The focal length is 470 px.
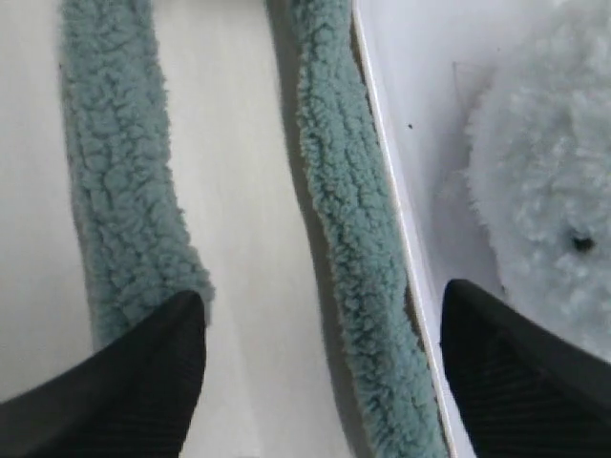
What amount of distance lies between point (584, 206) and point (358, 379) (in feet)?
0.284

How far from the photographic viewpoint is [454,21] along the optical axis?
0.215 meters

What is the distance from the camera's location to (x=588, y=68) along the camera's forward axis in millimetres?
136

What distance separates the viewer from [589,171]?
0.428 feet

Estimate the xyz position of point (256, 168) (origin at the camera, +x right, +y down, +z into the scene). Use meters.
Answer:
(-0.017, -0.015, 0.167)

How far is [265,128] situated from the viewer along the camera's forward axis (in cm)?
17.1

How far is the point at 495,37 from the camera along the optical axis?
22.4 cm

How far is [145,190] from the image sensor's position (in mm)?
138

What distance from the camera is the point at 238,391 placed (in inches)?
6.09

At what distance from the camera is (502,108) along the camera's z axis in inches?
6.40

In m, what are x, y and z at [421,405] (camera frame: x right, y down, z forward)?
(0.040, 0.066, 0.161)

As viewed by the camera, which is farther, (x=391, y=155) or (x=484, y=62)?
(x=484, y=62)

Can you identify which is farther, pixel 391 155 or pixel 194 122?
pixel 391 155

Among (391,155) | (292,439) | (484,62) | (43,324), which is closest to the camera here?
(43,324)

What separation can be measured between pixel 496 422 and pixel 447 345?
0.087 ft

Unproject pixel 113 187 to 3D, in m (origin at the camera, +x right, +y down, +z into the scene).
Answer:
(-0.055, -0.007, 0.136)

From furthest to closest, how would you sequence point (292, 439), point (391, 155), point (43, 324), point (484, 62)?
point (484, 62) → point (391, 155) → point (292, 439) → point (43, 324)

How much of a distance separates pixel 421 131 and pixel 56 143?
0.136 metres

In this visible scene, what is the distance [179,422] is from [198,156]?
8.7 centimetres

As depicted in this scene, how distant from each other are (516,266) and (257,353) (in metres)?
0.090

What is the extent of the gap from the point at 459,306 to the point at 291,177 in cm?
8.4

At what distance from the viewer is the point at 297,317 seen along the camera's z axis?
0.166m

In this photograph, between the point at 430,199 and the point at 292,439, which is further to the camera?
the point at 430,199
